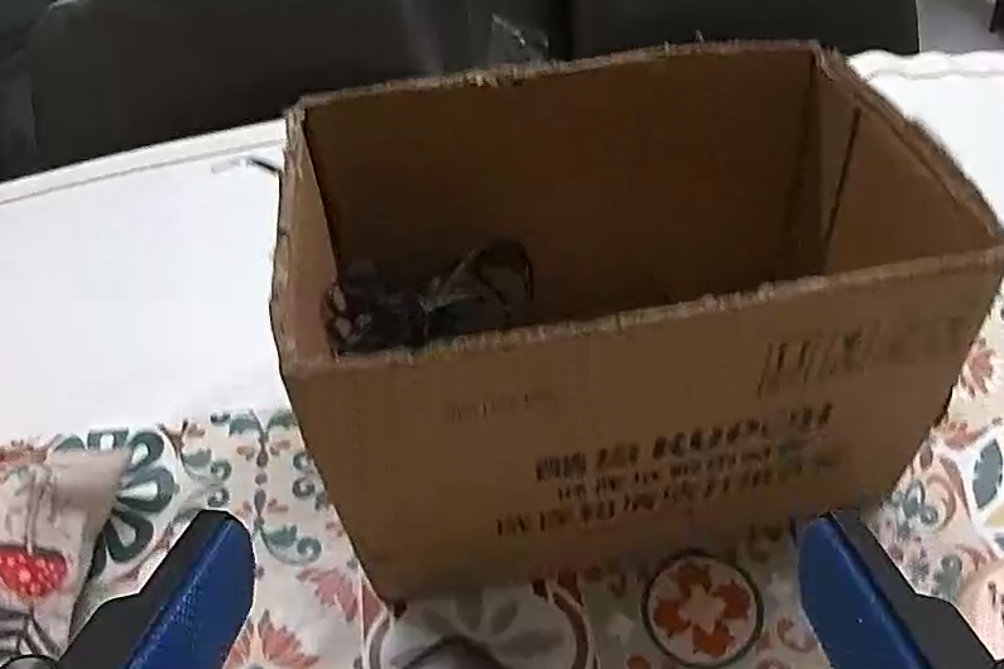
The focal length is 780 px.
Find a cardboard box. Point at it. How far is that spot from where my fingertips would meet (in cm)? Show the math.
Where the fingertips would meet: at (524, 512), depth ≈ 13.1 cm
Cardboard box: at (635, 336), depth ≈ 19.9 cm
Forward = object depth − fingertip depth = 19.9 − 13.1 = 6.8 cm
Right of the fingertips ≈ 2.9 cm
Down from the fingertips ≈ -2.8 cm
Straight-line distance = √(forward² + right² + down²) = √(6.8² + 2.9² + (-2.8)²) = 7.9 cm
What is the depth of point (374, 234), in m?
0.336
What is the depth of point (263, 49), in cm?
60.7
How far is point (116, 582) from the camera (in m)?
0.307
